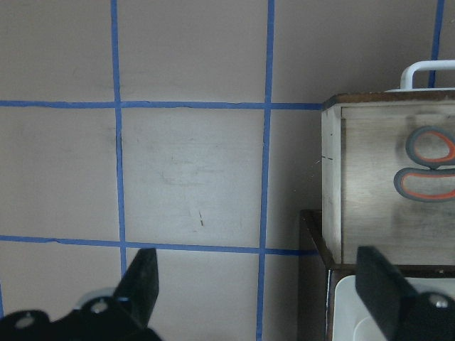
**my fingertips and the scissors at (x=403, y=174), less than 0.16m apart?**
no

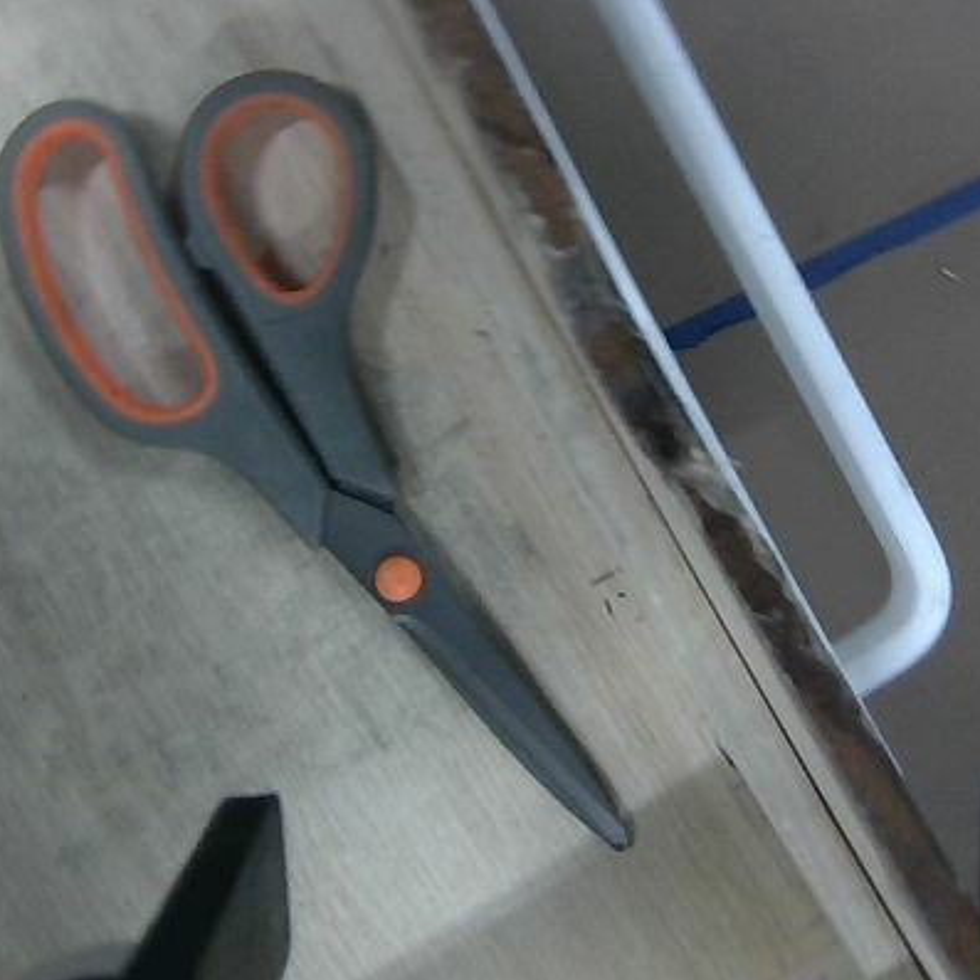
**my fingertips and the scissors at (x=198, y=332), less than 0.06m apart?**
no

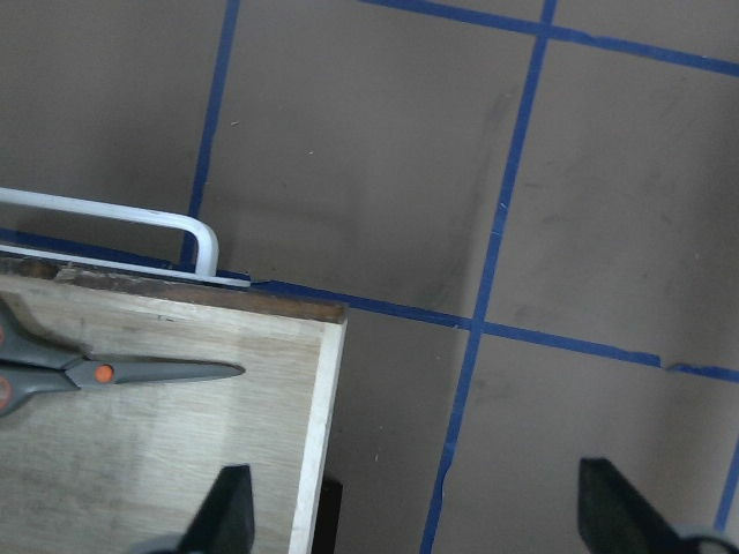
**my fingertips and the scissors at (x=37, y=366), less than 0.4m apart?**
yes

